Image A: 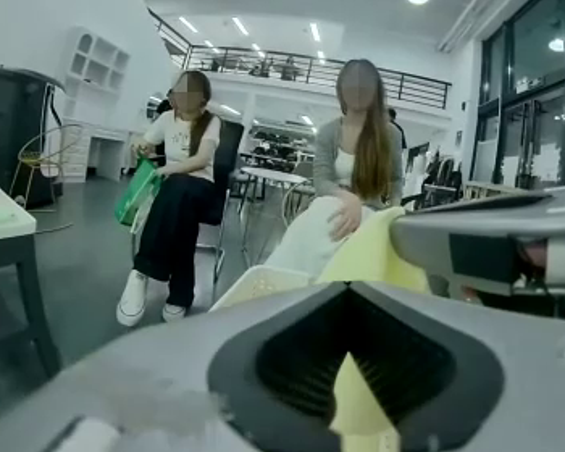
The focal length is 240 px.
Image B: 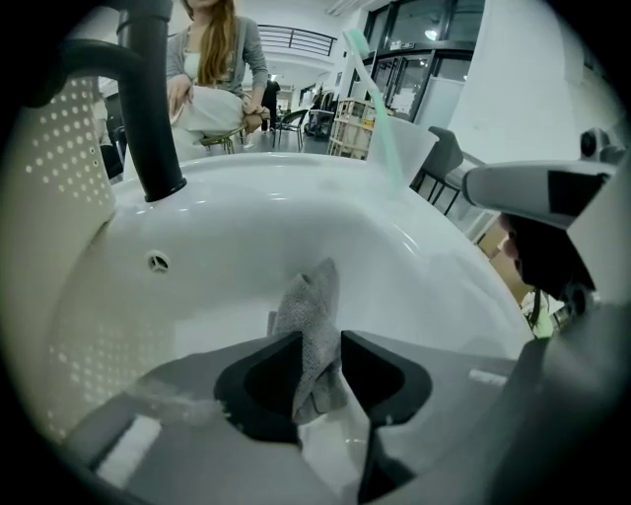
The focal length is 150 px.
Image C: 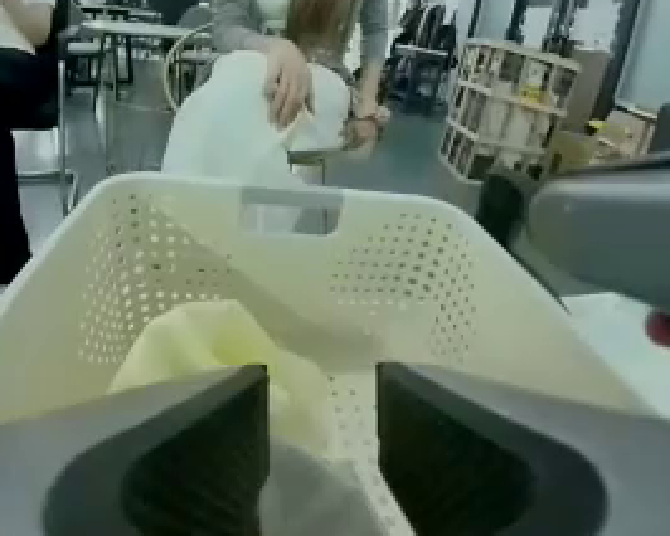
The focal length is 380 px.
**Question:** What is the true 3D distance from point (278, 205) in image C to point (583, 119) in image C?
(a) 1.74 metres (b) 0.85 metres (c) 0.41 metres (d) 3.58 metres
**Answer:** (d)

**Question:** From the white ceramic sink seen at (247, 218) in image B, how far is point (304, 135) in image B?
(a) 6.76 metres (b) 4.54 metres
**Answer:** (b)

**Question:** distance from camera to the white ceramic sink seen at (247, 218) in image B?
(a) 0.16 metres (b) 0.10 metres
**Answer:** (b)

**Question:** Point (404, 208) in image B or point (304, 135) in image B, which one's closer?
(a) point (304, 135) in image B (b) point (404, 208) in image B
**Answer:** (b)

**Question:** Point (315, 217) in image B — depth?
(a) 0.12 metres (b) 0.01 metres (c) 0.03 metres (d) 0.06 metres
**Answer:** (a)

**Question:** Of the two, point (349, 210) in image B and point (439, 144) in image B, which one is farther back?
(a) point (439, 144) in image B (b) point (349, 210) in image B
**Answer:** (a)

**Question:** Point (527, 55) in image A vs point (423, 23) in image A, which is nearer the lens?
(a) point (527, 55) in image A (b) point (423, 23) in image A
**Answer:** (a)

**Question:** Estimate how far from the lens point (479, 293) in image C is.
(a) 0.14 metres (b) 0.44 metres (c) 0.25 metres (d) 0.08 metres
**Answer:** (c)

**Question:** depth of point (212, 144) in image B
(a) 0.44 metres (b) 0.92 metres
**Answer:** (a)

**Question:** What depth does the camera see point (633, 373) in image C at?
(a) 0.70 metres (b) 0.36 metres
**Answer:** (b)

